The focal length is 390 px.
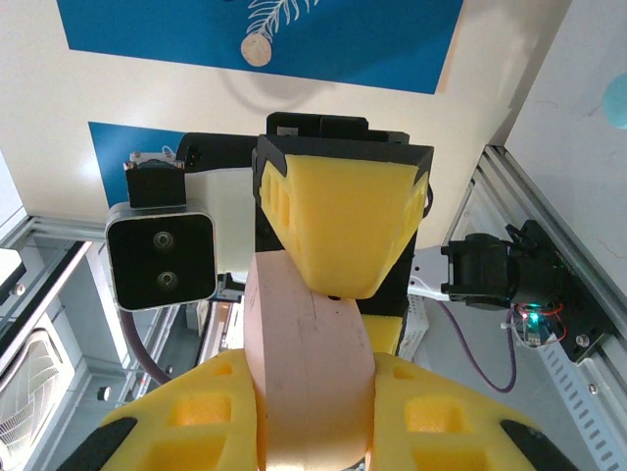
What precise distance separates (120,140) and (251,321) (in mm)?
754

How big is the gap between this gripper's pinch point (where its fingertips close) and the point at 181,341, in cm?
534.6

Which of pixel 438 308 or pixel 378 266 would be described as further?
pixel 438 308

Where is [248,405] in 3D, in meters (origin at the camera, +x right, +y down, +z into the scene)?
(-0.011, 0.031, 0.068)

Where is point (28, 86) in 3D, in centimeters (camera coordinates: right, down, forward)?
(-49.6, -25.9, 66.9)

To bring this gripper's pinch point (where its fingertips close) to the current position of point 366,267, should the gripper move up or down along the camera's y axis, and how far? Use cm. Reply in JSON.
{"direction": "up", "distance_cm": 2.7}

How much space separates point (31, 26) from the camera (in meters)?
0.611

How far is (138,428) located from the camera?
0.194 ft

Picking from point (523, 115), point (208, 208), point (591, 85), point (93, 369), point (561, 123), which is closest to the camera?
point (208, 208)

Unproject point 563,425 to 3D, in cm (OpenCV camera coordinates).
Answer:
(30.5, 23.0, 45.7)

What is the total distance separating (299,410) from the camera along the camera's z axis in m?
0.071

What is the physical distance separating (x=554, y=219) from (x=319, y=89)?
41.3cm

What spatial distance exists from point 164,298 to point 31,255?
374.2 cm

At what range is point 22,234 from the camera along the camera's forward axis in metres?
0.811

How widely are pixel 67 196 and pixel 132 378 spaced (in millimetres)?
4522

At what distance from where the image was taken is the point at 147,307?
0.161 m

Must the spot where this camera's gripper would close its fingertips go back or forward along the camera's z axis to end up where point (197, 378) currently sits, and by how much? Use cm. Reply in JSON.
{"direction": "back", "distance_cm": 1.8}

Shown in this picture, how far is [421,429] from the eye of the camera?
0.225ft

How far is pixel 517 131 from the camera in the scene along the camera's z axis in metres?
0.614

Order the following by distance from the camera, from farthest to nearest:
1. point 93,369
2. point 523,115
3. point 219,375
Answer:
point 93,369, point 523,115, point 219,375

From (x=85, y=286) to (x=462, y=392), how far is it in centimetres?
432.5

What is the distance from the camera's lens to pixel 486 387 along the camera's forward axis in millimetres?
626

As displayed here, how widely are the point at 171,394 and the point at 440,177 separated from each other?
757 millimetres

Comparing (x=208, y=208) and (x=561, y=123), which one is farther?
(x=561, y=123)

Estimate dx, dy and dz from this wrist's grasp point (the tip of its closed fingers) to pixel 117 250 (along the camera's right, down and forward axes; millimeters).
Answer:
(-78, -28, 56)

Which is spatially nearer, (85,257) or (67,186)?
(67,186)

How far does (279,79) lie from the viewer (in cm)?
65.0
